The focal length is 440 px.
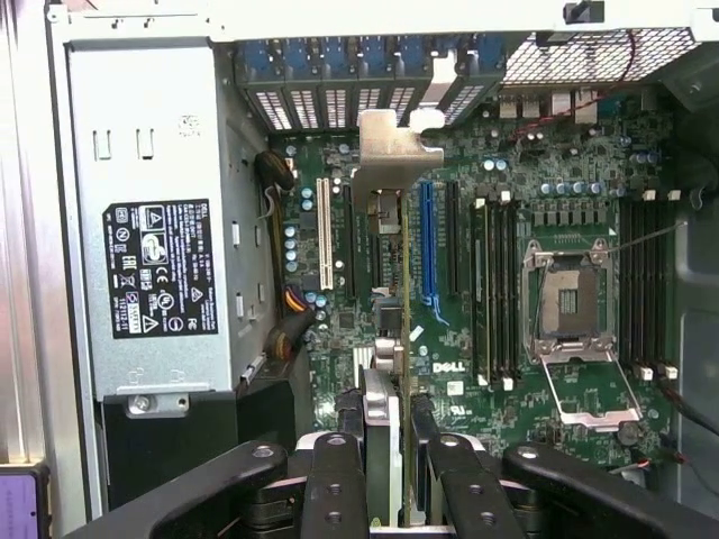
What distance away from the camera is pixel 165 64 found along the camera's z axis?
20.2cm

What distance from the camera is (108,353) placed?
0.209 metres

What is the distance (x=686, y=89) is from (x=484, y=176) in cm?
14.2

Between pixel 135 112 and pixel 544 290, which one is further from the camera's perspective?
pixel 544 290

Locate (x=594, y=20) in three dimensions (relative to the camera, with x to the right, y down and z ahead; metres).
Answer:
(0.110, -0.119, 0.204)

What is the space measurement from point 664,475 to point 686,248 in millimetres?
197

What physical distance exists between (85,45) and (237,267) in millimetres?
123

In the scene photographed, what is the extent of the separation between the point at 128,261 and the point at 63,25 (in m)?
0.111

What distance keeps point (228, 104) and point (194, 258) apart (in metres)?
0.083

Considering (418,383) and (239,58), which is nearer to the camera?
(239,58)

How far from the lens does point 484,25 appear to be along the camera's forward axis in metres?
0.202

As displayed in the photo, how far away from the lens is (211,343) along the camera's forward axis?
0.694 feet

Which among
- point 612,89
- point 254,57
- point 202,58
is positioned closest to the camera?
point 202,58

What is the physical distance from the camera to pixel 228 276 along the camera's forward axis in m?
0.217

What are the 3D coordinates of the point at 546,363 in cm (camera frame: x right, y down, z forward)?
(15.0, 7.0, 35.1)

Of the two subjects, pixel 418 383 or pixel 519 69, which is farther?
pixel 418 383

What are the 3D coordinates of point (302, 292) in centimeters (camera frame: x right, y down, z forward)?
(-4.4, 1.4, 35.4)

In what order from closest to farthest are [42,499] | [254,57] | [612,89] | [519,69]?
[254,57]
[519,69]
[612,89]
[42,499]

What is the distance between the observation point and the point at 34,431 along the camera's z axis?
0.376 meters

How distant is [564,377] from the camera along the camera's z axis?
366mm

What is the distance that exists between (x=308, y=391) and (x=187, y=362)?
124 mm

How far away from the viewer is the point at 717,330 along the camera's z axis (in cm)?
32.7

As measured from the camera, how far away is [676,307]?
36.3 cm
